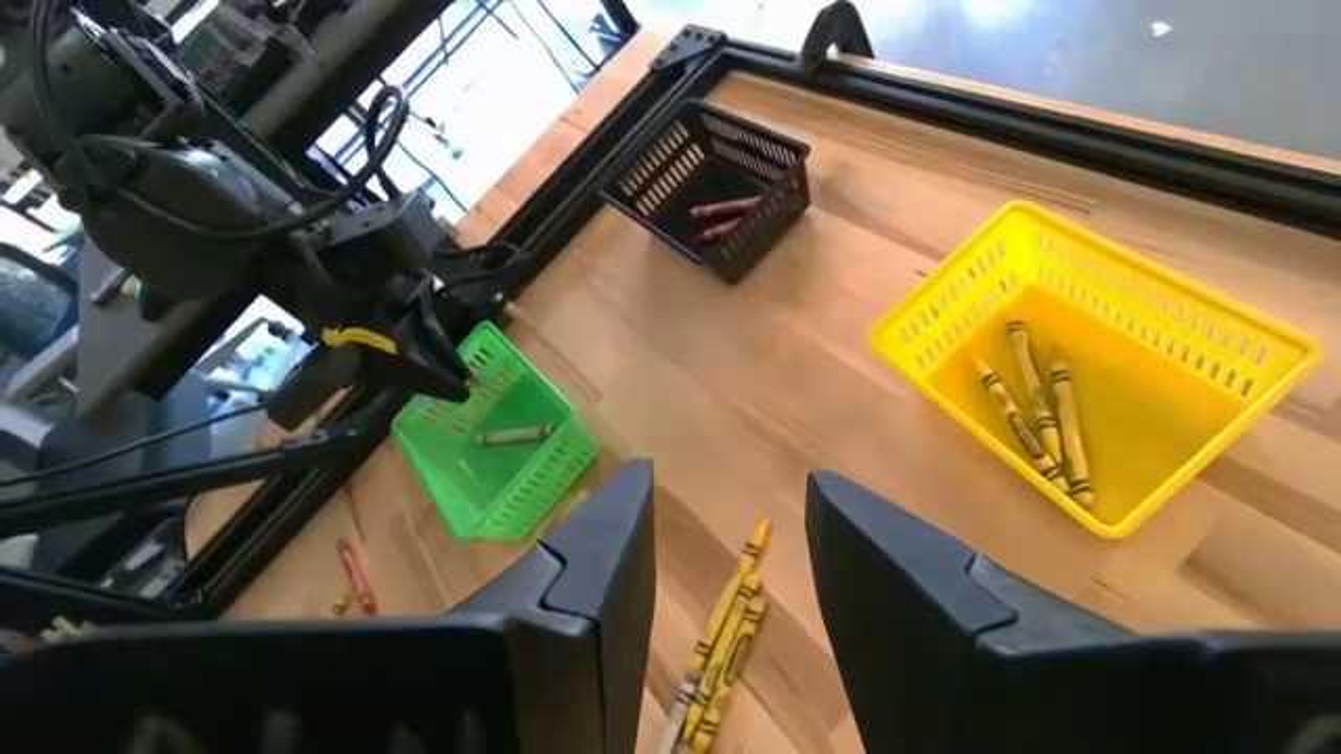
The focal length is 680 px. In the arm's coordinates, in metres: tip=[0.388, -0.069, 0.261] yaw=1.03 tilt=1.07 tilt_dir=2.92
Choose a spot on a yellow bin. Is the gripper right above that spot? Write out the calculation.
Yellow bin: at (1142, 338)
Going straight down, the gripper lands at: (1009, 727)
Offset right in the picture ~ 0.109 m
Offset up in the picture ~ 0.164 m
Picture right, in the arm's axes = (cos(yaw), sin(yaw)) = (cos(1.03), sin(1.03)) = (0.515, 0.857)
Picture up, in the arm's axes = (-sin(yaw), cos(yaw)) = (-0.857, 0.515)
Move = offset right * picture right + offset up * picture up = 0.109 * (0.515, 0.857) + 0.164 * (-0.857, 0.515) = (-0.084, 0.178) m
Goal = tip + move = (0.388, -0.069) + (-0.084, 0.178) = (0.304, 0.109) m
Length of the move = sqrt((-0.084)**2 + 0.178**2) = 0.197 m
Lined up (within 0.02 m)? 0.197 >= 0.02, so no
